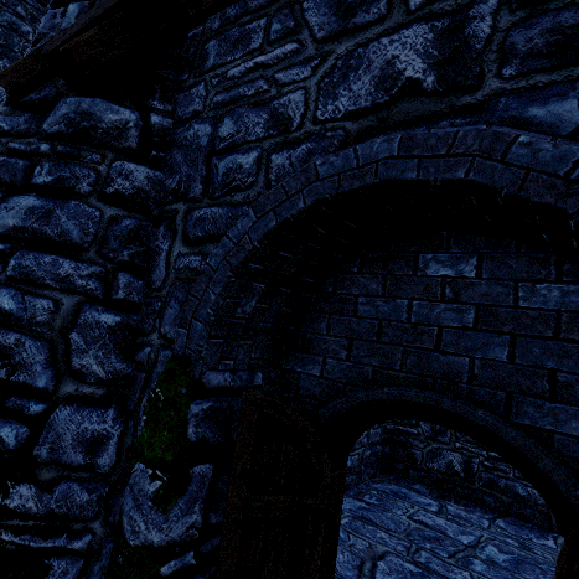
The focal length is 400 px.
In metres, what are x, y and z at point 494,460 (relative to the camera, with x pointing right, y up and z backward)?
(4.37, -3.64, -8.76)

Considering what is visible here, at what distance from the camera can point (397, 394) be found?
2980mm

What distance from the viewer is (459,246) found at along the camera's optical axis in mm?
2991

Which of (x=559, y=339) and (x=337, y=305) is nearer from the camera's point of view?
(x=559, y=339)

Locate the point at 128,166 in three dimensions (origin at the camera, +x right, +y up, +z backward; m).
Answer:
(-1.52, 1.17, -3.67)

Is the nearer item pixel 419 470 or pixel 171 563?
pixel 171 563

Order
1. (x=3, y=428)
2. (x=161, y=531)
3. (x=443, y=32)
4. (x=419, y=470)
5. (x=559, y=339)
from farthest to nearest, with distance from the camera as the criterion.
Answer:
(x=419, y=470) > (x=3, y=428) > (x=161, y=531) > (x=559, y=339) > (x=443, y=32)

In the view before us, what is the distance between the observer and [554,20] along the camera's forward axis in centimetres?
189

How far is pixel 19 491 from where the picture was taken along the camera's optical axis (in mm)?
3107

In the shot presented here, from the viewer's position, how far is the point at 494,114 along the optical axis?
6.57 ft

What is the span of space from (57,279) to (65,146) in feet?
4.21

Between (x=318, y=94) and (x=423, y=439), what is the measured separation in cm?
902

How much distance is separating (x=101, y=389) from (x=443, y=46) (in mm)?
3552

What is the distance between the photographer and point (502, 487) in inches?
339

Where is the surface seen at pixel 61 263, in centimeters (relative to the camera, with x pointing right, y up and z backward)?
(-200, 24, -344)

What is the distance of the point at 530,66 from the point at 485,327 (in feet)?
5.37

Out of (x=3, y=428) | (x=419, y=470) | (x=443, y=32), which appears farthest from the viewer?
(x=419, y=470)

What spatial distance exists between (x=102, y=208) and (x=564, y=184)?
11.5 feet

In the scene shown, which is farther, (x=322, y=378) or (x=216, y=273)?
(x=322, y=378)

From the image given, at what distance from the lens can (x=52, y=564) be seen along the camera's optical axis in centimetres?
307

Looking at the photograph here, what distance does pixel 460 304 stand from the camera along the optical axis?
2.93 m

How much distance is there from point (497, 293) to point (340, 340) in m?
1.29

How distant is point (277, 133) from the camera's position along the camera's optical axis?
9.51 feet
